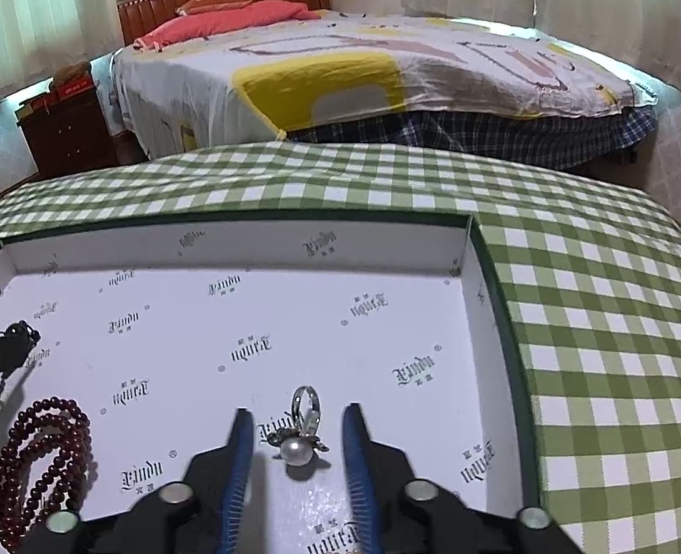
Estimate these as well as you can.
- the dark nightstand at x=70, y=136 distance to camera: 1552 mm
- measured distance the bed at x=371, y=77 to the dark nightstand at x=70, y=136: 1881 mm
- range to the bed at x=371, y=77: 432 mm
